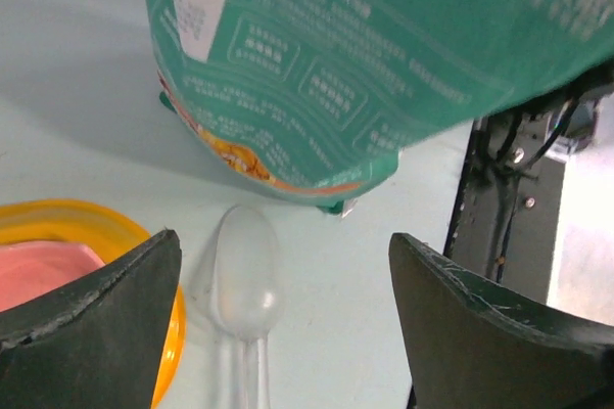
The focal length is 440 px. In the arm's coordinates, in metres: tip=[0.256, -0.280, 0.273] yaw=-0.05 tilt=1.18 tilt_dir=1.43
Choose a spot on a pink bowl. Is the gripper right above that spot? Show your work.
Pink bowl: at (8, 274)
Where the gripper would land: (224, 290)
Offset right in the picture ≈ -0.169 m
Offset up in the picture ≈ 0.008 m
Picture right, in the arm's axes = (cos(yaw), sin(yaw)) = (cos(-0.05), sin(-0.05)) = (0.999, -0.050)
Picture up, in the arm's axes = (-sin(yaw), cos(yaw)) = (0.050, 0.999)
Move = offset right × picture right + offset up × picture up = -0.169 × (0.999, -0.050) + 0.008 × (0.050, 0.999) = (-0.168, 0.016) m
New position = tip + move = (0.256, -0.280) + (-0.168, 0.016) = (0.088, -0.264) m
Length of the move = √((-0.168)² + 0.016²) = 0.169 m
Lined up (within 0.02 m)? 0.169 ≥ 0.02, so no
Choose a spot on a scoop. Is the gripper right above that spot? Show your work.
Scoop: at (246, 290)
Where the gripper would land: (224, 290)
Offset right in the picture ≈ 0.020 m
Offset up in the picture ≈ 0.000 m
Picture right, in the arm's axes = (cos(yaw), sin(yaw)) = (cos(-0.05), sin(-0.05)) = (0.999, -0.050)
Picture up, in the arm's axes = (-sin(yaw), cos(yaw)) = (0.050, 0.999)
Move = offset right × picture right + offset up × picture up = 0.020 × (0.999, -0.050) + 0.000 × (0.050, 0.999) = (0.020, -0.001) m
New position = tip + move = (0.256, -0.280) + (0.020, -0.001) = (0.276, -0.281) m
Length of the move = √(0.020² + (-0.001)²) = 0.02002 m
Lined up (within 0.02 m)? 0.02002 ≥ 0.02, so no
